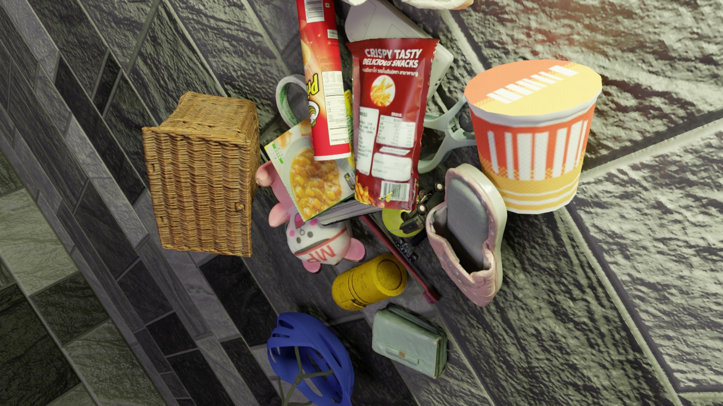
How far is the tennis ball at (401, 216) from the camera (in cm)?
73.5
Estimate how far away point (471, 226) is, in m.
0.61
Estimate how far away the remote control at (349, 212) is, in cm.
78.7
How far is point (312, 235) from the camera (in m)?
0.82
